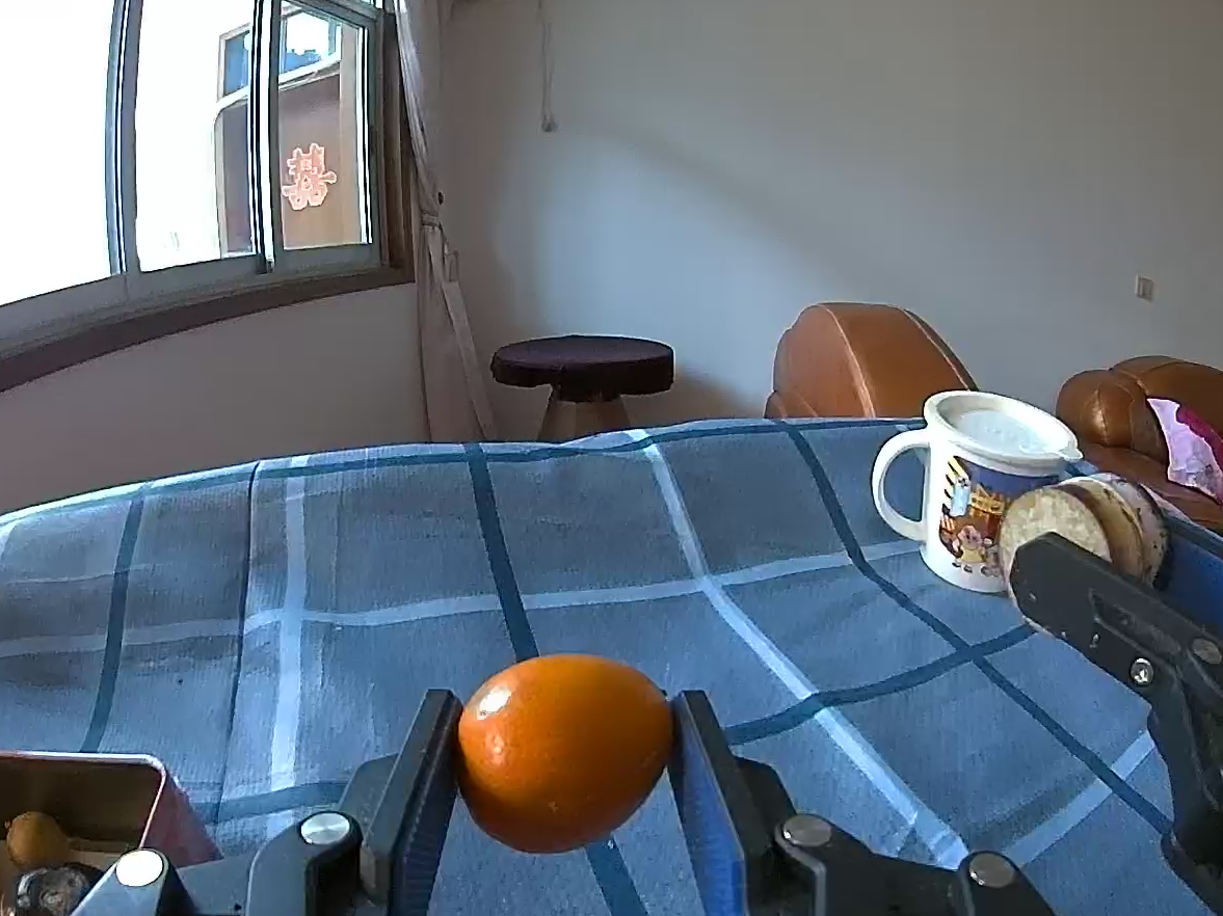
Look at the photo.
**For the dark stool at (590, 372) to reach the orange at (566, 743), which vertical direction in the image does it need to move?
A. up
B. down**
B

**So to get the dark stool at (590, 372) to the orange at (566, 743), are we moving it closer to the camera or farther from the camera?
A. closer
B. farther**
A

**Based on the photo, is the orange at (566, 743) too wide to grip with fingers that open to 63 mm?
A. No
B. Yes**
A

